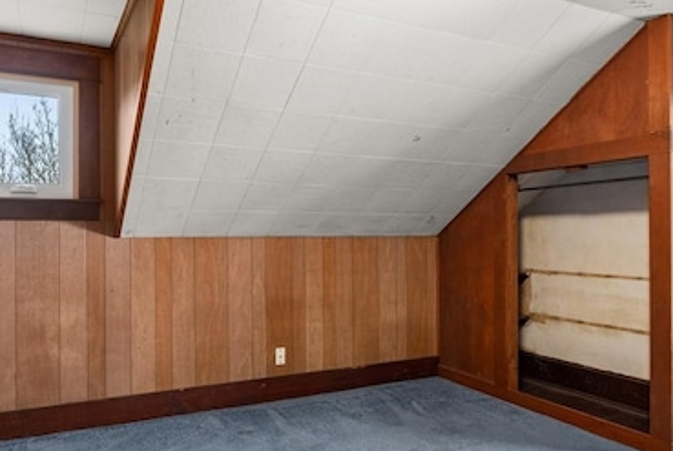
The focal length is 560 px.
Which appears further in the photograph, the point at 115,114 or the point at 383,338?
the point at 383,338

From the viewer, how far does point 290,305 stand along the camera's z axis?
3791 millimetres

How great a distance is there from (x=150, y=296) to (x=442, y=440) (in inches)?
74.1

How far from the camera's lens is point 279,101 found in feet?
8.68

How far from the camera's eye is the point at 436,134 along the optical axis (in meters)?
3.24

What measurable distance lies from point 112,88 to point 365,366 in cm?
251

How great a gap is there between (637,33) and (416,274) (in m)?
2.14

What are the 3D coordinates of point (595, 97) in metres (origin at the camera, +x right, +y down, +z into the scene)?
(1.42, -0.70, 3.13)

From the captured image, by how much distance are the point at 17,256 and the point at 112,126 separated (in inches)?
35.5

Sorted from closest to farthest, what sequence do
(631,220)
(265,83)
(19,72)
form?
(265,83)
(19,72)
(631,220)

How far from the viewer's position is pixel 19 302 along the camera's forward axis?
3.00m

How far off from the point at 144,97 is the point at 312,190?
1250 millimetres

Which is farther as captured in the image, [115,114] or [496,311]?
[496,311]

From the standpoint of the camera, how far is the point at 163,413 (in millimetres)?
3323

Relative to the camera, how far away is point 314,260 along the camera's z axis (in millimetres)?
3893

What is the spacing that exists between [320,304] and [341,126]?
1.44 m

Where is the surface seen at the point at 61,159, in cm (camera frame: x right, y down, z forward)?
(-160, -38, 319)

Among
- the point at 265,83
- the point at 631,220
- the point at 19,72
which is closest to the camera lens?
the point at 265,83

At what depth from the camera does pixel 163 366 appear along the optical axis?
3.36 metres

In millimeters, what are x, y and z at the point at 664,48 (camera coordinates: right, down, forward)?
(1611, -866, 2816)

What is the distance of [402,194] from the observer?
12.2 feet

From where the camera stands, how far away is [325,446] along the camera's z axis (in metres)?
2.88
